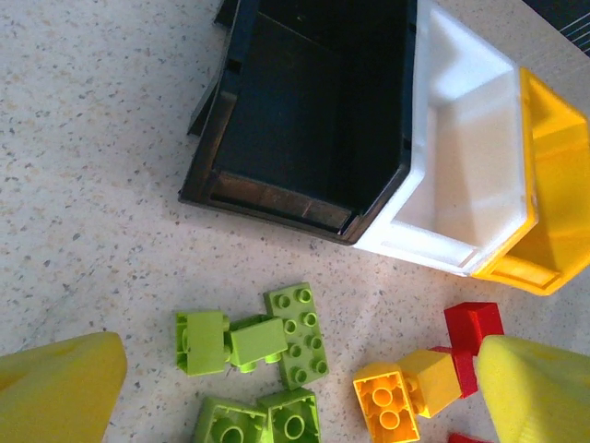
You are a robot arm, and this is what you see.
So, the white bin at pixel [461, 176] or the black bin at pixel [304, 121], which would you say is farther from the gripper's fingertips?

the white bin

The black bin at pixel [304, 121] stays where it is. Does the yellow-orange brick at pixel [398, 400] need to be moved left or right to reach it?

left

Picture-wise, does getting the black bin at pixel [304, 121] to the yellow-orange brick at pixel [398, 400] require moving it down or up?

down

